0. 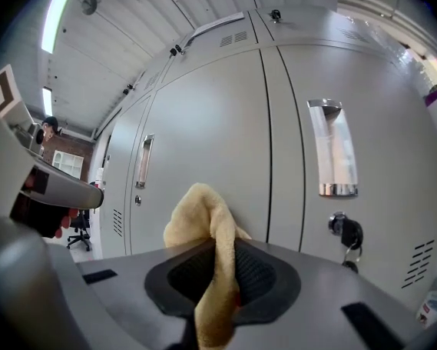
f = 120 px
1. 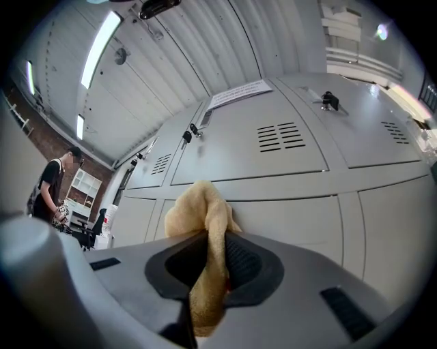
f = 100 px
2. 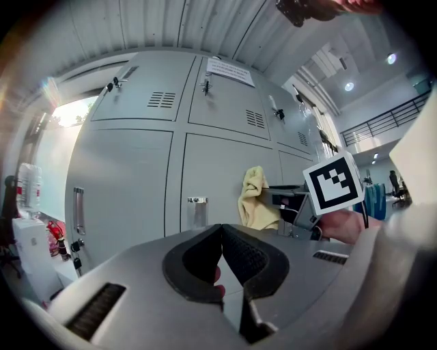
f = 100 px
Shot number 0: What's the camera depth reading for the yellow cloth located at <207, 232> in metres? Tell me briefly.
Roughly 0.105 meters from the viewpoint.
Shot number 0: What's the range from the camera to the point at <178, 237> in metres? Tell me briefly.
About 0.104 meters from the camera.
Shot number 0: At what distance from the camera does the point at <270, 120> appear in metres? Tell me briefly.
Somewhere near 0.114 meters.
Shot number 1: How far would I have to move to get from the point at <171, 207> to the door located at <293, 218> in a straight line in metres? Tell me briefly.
Estimated: 0.176 meters.
